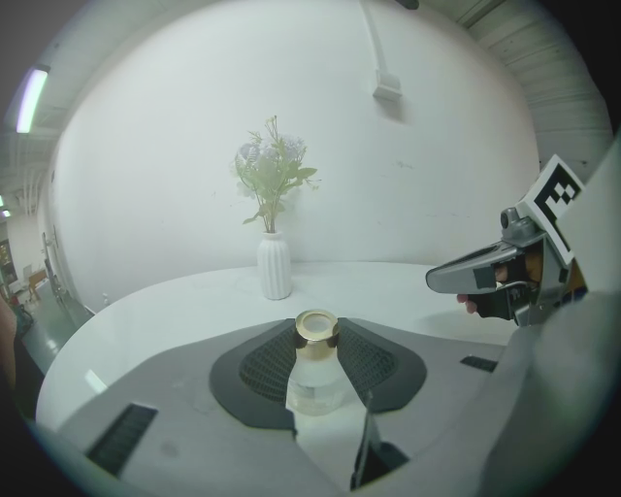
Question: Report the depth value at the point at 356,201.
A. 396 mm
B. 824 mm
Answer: A.

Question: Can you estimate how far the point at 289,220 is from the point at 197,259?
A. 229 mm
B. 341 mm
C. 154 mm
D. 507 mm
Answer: B.

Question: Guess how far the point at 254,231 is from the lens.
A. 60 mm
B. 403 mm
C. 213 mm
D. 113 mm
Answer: B.

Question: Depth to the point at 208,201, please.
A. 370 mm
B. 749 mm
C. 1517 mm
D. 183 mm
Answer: A.

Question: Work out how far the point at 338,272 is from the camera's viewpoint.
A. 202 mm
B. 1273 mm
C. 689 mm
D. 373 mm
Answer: D.

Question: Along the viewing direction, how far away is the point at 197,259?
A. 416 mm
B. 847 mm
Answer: A.

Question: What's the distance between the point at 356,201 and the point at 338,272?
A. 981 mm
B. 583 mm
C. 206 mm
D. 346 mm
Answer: C.

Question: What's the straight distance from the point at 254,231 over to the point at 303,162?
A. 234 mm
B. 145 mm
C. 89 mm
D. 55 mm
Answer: A.

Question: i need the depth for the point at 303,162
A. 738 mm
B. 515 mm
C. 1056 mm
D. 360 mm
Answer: D.

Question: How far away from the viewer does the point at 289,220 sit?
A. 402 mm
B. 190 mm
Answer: A.

